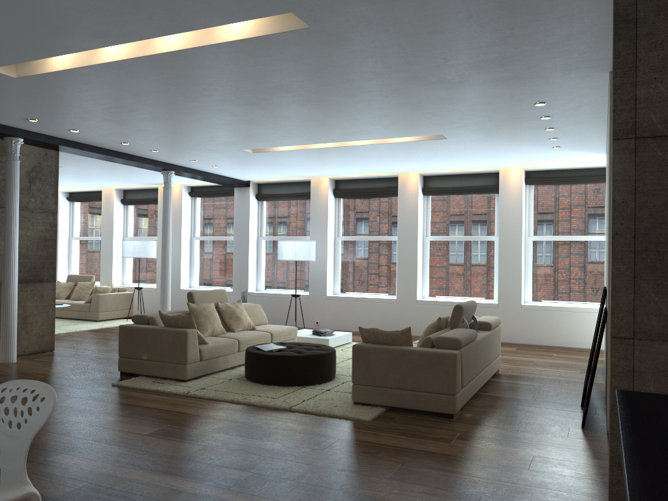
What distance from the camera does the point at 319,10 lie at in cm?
373

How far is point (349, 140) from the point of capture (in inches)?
306

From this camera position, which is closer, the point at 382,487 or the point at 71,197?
the point at 382,487

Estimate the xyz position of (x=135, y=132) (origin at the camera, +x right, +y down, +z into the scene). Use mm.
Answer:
(-2566, -1529, 7472)

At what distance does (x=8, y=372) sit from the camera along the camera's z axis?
22.3 ft

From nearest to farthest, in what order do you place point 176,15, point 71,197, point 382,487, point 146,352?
point 382,487
point 176,15
point 146,352
point 71,197

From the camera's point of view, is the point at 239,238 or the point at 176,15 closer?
the point at 176,15

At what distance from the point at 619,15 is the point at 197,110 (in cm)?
449

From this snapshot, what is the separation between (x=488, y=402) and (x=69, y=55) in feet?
16.5

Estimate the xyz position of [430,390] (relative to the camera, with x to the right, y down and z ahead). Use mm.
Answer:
(861, 1253, 5179)

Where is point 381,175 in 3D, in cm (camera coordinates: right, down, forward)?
(91, -143, 1098)

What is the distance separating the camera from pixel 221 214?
12960 mm

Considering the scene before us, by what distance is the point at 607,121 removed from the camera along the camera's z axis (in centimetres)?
651

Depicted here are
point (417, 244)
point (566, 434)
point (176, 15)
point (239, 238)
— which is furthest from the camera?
point (239, 238)

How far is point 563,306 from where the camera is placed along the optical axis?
9584mm

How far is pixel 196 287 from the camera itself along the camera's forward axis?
518 inches

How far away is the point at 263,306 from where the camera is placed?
12.0m

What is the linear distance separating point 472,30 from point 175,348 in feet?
14.6

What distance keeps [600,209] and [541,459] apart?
6733mm

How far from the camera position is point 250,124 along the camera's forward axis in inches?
273

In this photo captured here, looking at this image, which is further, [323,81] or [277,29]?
[323,81]

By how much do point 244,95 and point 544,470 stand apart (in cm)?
420

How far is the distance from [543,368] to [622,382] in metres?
5.00
